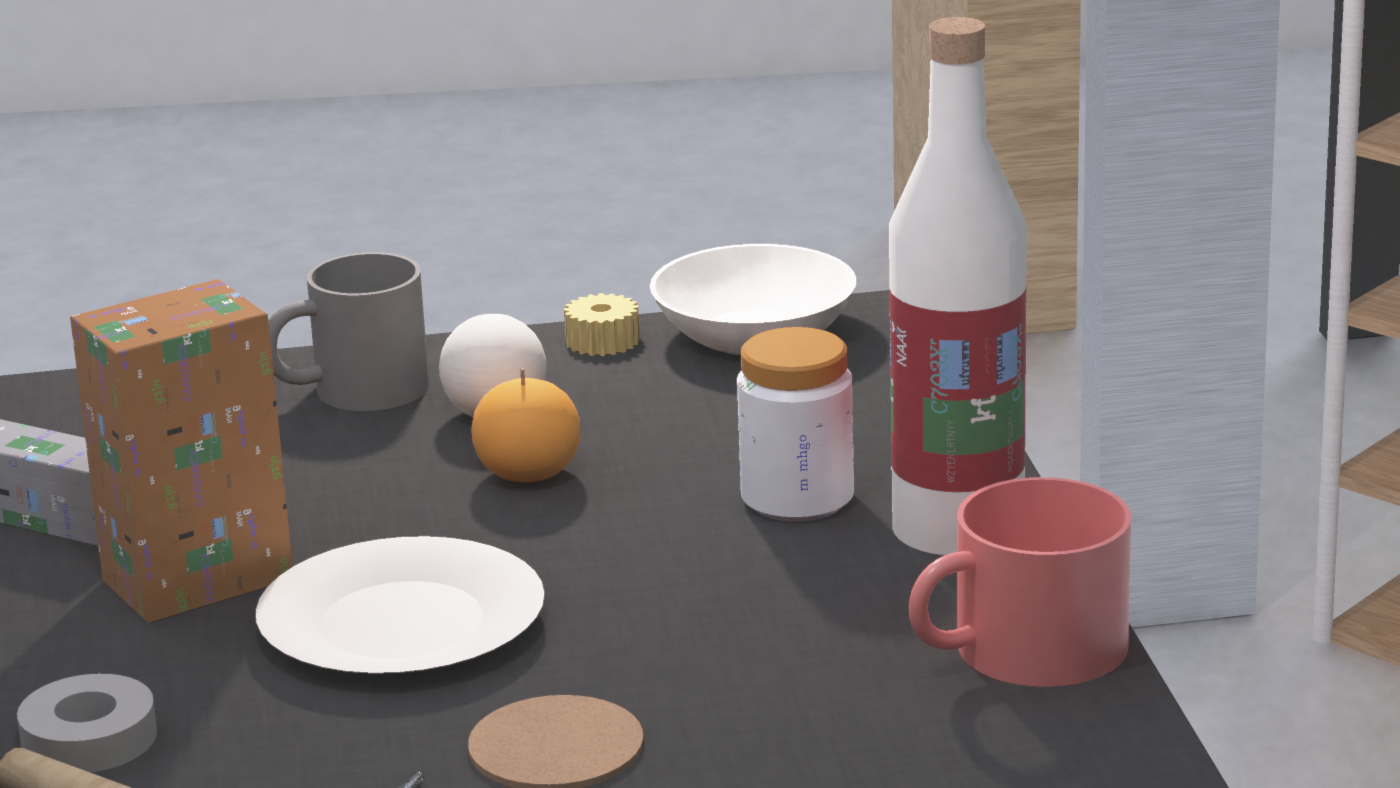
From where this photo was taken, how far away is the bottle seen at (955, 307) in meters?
1.78 metres

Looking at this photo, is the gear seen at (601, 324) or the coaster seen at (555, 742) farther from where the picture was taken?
the gear

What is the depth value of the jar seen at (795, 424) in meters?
1.85 metres

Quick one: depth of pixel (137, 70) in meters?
5.17 metres

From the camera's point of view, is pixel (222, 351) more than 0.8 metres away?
yes

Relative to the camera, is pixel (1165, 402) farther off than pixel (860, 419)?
yes

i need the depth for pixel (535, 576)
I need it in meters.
1.80 metres

